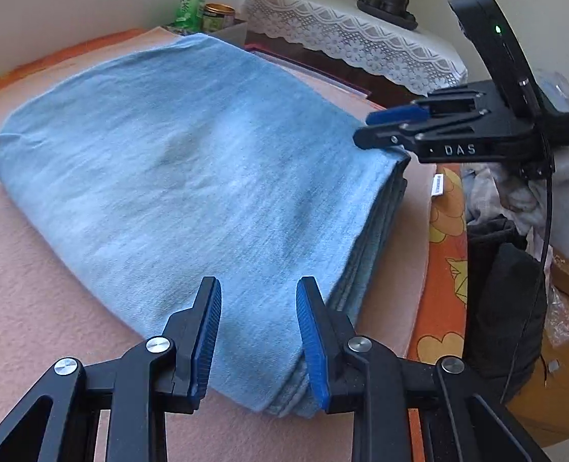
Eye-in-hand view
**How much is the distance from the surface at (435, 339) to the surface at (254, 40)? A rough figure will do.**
38 inches

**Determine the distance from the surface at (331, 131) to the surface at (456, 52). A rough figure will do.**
39 inches

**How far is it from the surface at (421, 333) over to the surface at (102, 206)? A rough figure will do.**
8 inches

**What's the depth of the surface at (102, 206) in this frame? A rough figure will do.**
6 inches

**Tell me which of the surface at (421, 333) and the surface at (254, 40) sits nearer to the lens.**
the surface at (421, 333)

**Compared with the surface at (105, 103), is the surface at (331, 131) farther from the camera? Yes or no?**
yes

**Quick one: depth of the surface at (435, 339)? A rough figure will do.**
7 inches

